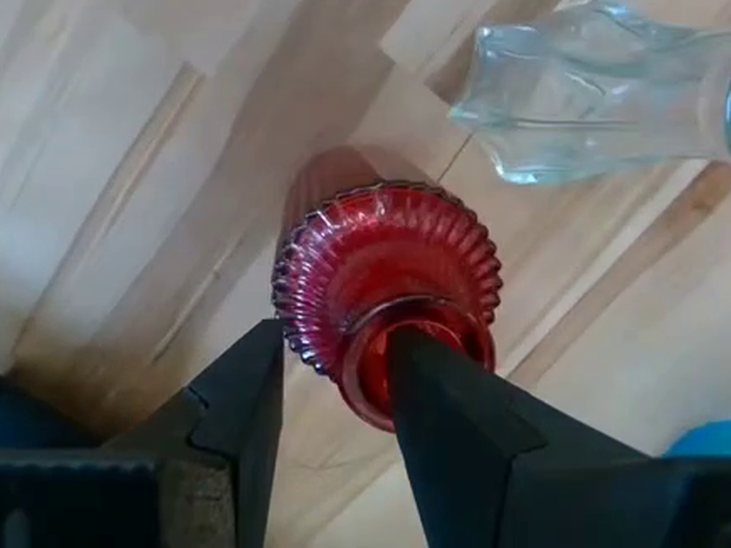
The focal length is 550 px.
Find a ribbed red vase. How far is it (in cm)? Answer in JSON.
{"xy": [387, 264], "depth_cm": 11.8}
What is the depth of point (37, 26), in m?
0.207
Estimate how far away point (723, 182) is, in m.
0.215
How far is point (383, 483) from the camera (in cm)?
25.8
